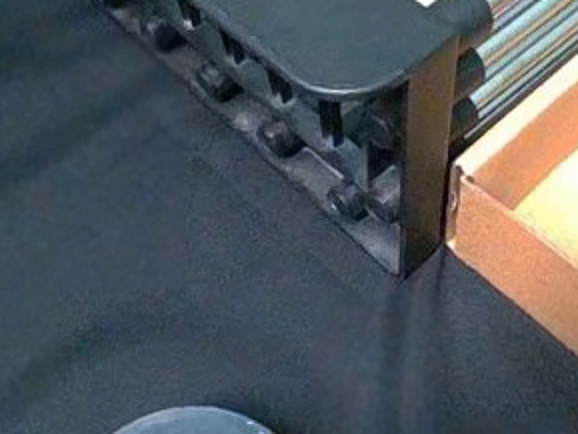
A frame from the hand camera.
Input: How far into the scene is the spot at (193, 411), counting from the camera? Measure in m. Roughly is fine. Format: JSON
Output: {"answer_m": 0.19}
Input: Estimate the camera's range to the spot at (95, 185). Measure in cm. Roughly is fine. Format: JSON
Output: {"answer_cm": 25}
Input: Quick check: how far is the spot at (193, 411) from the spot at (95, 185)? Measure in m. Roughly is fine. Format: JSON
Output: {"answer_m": 0.09}
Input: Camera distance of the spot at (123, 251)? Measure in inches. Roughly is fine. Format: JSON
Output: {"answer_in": 9}
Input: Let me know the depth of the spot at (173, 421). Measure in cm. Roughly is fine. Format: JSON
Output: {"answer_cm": 19}
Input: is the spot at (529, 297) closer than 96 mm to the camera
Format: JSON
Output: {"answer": false}
